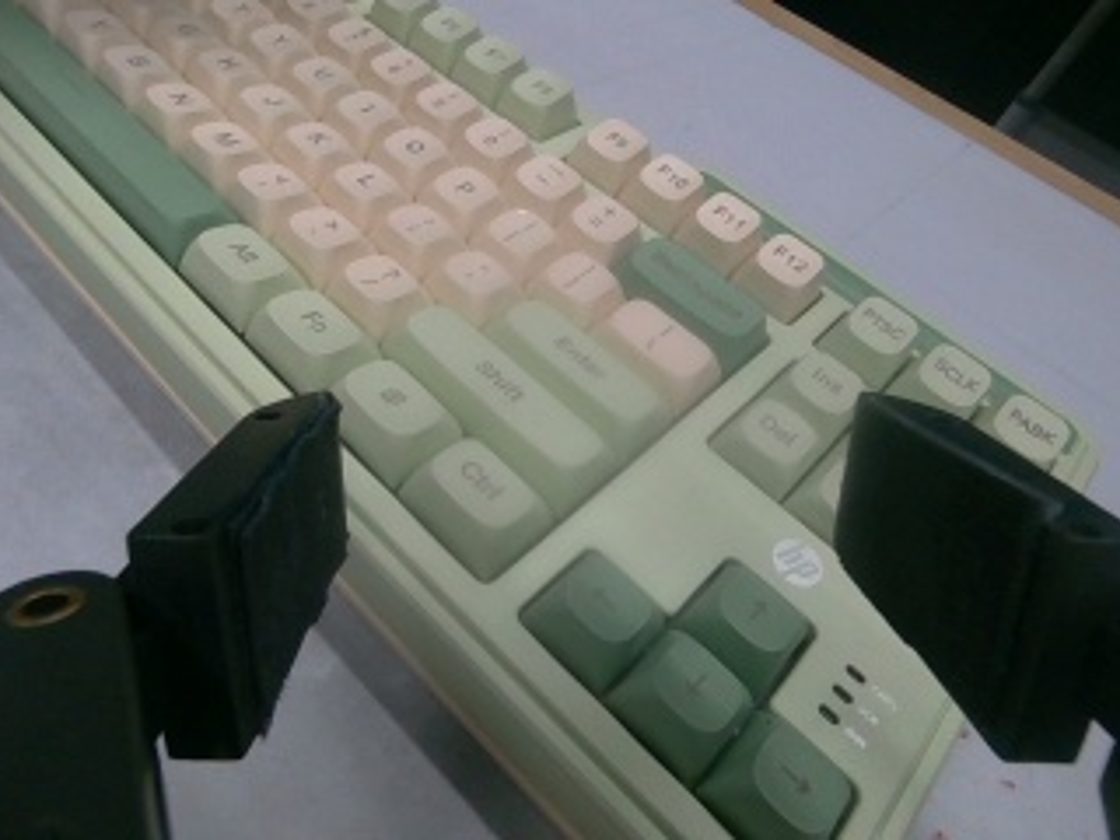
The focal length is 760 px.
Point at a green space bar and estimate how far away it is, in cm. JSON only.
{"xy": [141, 180], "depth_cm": 16.3}
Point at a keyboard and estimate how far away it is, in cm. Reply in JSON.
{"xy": [327, 194], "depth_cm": 17.8}
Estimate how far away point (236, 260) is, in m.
0.153
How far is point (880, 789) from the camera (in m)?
0.121
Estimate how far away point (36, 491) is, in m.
0.142
